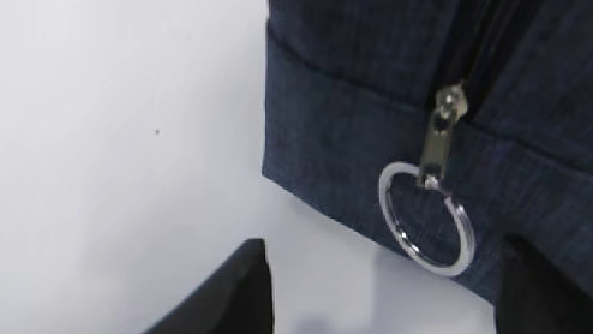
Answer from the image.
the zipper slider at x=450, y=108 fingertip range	37 millimetres.
